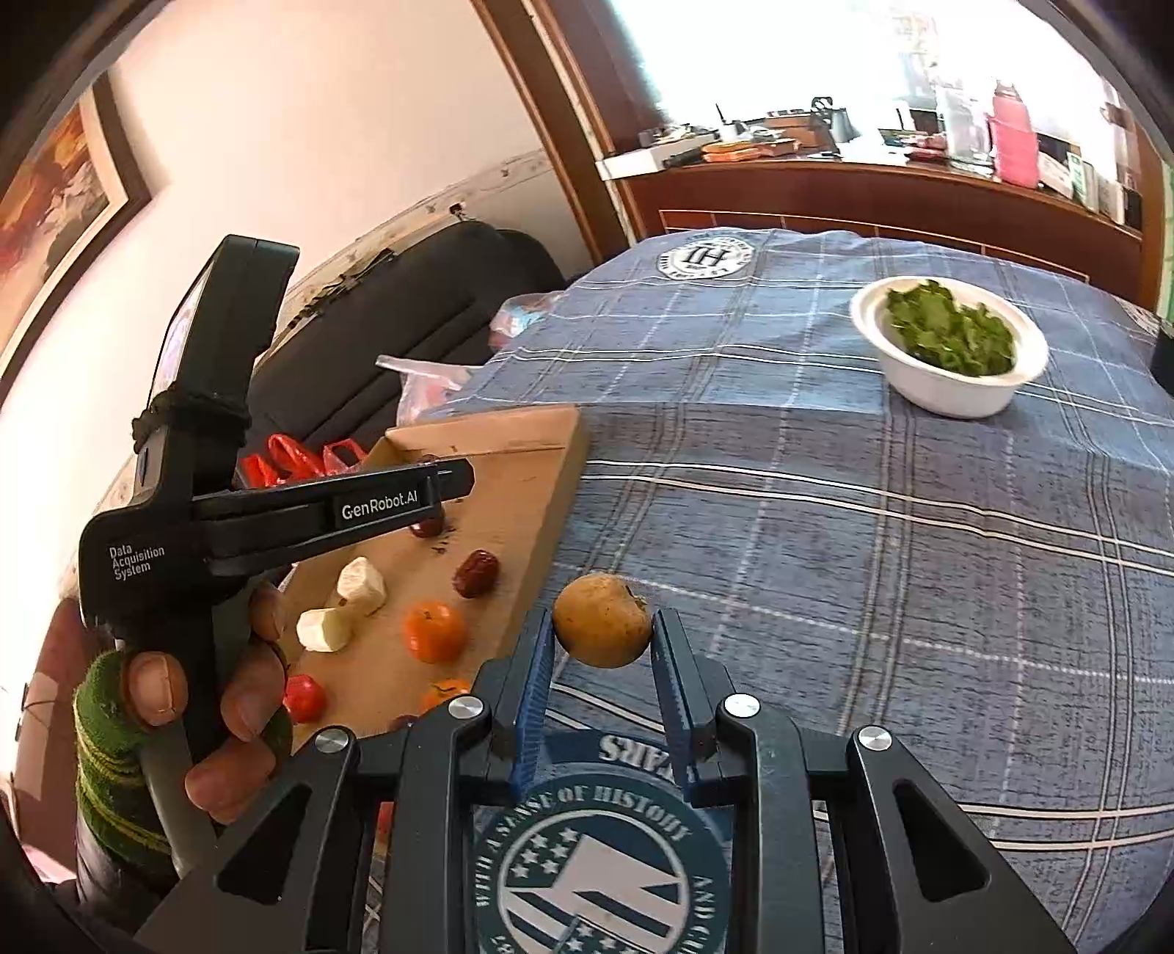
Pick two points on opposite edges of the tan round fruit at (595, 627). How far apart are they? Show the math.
Physical size ≈ 2.3 cm
Opposite edges: (569, 653), (631, 593)
Size in pixels = √((631 - 569)² + (653 - 593)²) = 86 px
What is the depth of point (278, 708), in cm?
11.0
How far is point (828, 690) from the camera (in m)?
0.165
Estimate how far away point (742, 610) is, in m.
0.207
